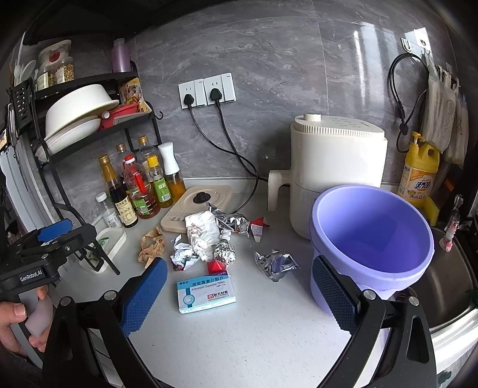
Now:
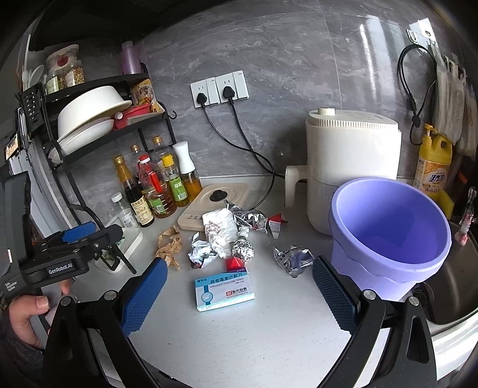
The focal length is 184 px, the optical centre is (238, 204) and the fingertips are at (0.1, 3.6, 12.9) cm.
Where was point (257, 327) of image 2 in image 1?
[239, 329]
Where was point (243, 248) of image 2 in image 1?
[225, 252]
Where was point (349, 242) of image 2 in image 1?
[327, 249]
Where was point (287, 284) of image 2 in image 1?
[268, 288]
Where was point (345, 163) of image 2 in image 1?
[328, 169]
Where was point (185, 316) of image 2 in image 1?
[168, 318]
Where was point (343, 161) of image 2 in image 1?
[327, 168]
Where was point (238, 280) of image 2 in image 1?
[220, 283]
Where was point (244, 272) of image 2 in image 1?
[225, 275]
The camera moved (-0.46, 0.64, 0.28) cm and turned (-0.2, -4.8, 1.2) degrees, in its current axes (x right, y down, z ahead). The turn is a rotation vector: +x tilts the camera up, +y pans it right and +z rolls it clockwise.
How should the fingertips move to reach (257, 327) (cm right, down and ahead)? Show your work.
In image 1: (239, 329)
Lens distortion: too large to triangulate
Depth by eye ≈ 25.2 cm
Right of the camera ≈ 3.1 cm
Down from the camera ≈ 20.1 cm
From the fingertips = (right, down, depth) - fingertips = (3.1, 20.1, 25.2) - (0.1, 3.6, 12.9) = (3.0, 16.5, 12.3) cm
Between the fingers? no
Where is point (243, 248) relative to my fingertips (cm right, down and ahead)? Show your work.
In image 1: (225, 252)
Lens distortion: small
Without the rotation = (225, 252) rotated by (0.2, 4.8, -1.2) degrees = (241, 251)
Disparity in y = 251 - 248 = 3 px, too small to triangulate
Depth by eye ≈ 36.7 cm
Right of the camera ≈ 1.0 cm
Down from the camera ≈ 9.0 cm
From the fingertips = (right, down, depth) - fingertips = (1.0, 9.0, 36.7) - (0.1, 3.6, 12.9) = (0.9, 5.4, 23.8) cm
Between the fingers? no
